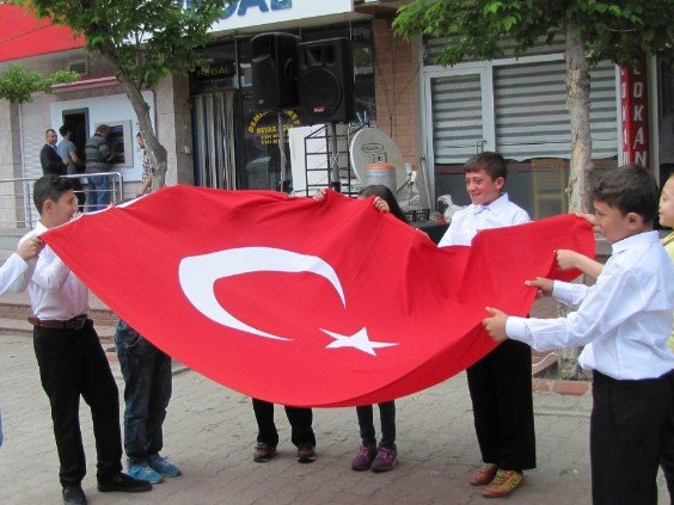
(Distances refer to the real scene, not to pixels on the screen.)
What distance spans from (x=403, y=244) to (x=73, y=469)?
2.39 meters

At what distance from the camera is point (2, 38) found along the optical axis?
18.6 metres

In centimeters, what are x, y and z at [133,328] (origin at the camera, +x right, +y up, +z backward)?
(-122, -46, -591)

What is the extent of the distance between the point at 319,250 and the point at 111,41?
18.8ft

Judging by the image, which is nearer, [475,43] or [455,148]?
[475,43]

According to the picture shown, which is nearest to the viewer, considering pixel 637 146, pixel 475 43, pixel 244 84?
pixel 475 43

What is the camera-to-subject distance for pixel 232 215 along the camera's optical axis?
19.7 feet

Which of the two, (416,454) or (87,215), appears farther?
(416,454)

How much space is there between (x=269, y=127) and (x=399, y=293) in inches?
477

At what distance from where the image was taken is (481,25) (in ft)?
28.7

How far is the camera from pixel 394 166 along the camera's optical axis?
47.6ft

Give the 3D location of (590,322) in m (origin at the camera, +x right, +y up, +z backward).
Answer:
(0.99, -0.28, -4.03)

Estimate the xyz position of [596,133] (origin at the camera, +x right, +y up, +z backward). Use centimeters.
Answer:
(365, 168, -1453)

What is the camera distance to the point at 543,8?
8336 mm

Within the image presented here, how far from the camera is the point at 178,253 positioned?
5827mm

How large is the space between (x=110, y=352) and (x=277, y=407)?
345cm

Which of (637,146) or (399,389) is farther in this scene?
(637,146)

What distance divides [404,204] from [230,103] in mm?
4326

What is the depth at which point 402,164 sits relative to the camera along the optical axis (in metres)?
14.9

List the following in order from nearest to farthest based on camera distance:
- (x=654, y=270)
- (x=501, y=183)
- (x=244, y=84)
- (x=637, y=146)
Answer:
(x=654, y=270), (x=501, y=183), (x=637, y=146), (x=244, y=84)

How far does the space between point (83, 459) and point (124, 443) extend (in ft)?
2.20

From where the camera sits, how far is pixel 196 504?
5.94m

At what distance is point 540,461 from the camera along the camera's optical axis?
21.4ft
